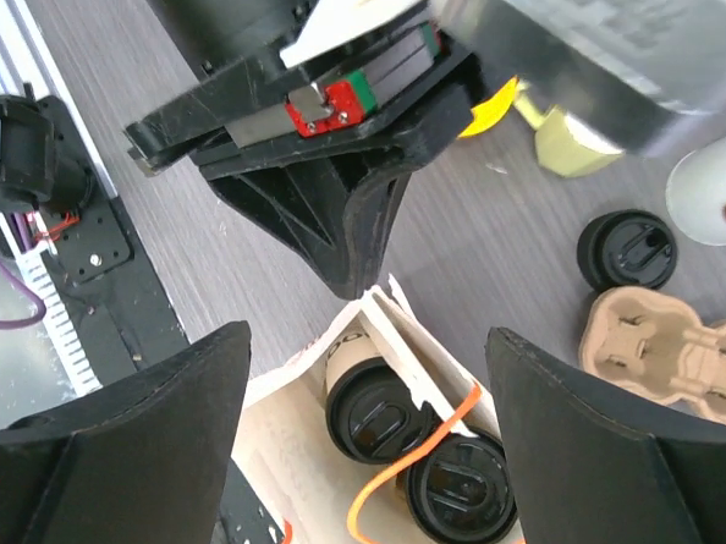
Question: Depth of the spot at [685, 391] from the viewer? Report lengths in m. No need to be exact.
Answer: Approx. 0.44 m

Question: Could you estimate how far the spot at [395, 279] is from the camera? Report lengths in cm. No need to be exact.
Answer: Approx. 50 cm

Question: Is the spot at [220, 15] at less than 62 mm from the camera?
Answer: No

